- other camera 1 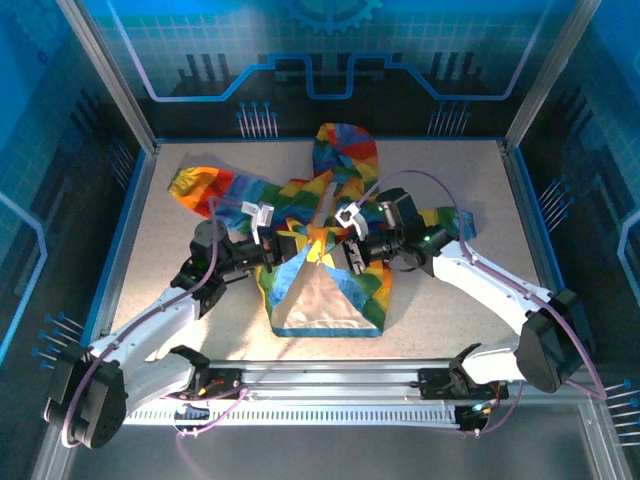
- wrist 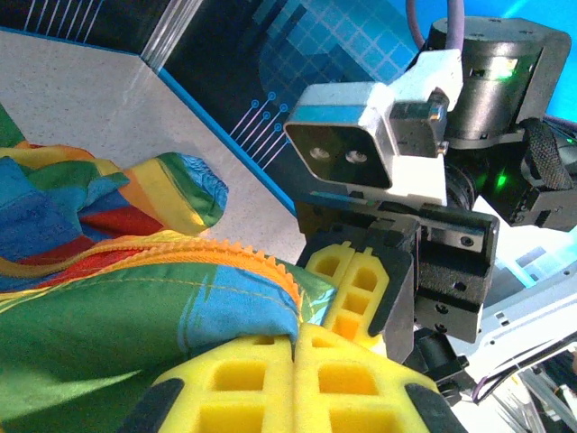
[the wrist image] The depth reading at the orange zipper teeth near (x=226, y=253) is 9.4 centimetres.
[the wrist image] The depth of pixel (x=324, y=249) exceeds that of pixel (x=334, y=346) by 8.9 centimetres.
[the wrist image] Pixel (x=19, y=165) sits 34.5 centimetres from the camera.
